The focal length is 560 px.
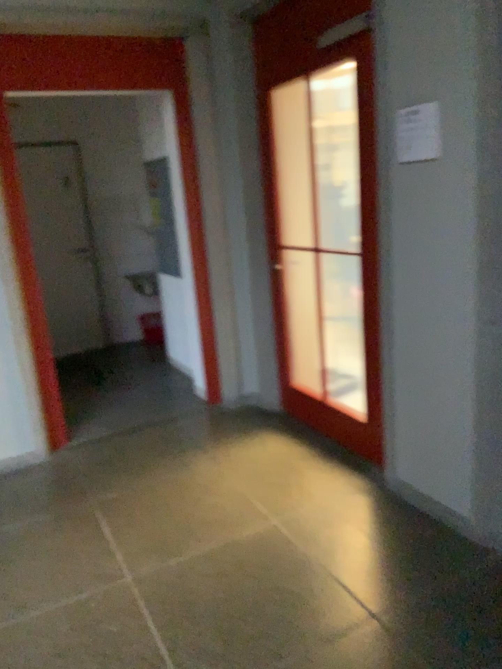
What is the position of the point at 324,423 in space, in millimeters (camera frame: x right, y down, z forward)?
(438, 567, 3328)

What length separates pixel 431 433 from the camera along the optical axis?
7.94 ft

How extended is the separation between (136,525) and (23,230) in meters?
1.76

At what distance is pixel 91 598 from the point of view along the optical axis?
2.13 metres

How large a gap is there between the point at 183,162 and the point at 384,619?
282cm

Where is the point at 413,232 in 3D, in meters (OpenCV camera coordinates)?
(0.67, -0.39, 2.32)

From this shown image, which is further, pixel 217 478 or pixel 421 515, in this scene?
pixel 217 478

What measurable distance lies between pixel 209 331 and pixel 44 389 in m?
1.11

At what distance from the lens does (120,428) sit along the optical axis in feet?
12.1

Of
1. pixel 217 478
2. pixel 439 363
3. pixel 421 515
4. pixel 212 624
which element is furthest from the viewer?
pixel 217 478

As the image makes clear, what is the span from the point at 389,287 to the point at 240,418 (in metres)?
1.59

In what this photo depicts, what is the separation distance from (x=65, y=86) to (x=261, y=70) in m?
1.12

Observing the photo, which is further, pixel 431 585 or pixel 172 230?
pixel 172 230

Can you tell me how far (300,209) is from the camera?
11.6ft

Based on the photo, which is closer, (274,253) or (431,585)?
(431,585)

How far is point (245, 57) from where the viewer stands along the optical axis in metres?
3.36

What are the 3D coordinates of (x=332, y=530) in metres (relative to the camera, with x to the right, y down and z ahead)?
(0.35, 0.87, 2.41)

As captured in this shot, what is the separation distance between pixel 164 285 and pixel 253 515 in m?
2.59

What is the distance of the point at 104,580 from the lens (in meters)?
2.23

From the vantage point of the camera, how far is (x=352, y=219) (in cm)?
405

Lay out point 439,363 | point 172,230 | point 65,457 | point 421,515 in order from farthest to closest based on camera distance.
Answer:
point 172,230 > point 65,457 > point 421,515 > point 439,363

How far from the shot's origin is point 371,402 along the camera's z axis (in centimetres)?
288

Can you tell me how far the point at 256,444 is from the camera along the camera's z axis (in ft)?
10.9
